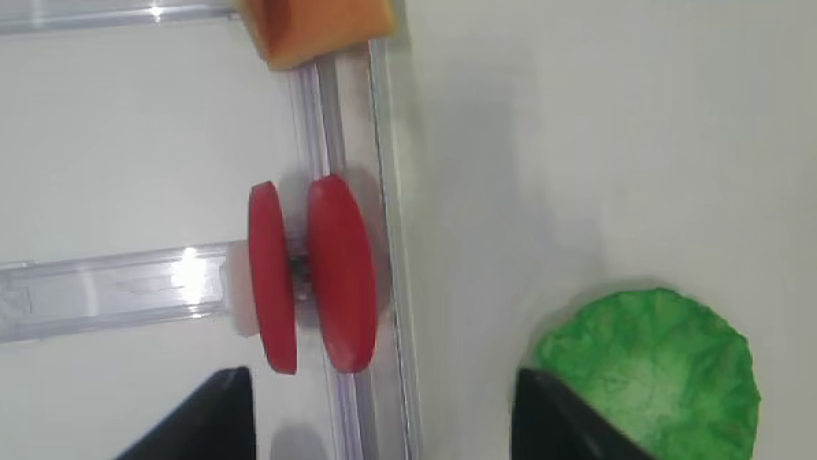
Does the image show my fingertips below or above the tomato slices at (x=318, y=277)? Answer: below
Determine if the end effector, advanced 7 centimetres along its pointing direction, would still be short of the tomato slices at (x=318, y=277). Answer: yes
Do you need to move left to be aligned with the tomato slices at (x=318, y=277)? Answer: yes
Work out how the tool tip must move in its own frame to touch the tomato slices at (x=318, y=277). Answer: 2.6 centimetres to the left, 5.0 centimetres down and 16.0 centimetres forward
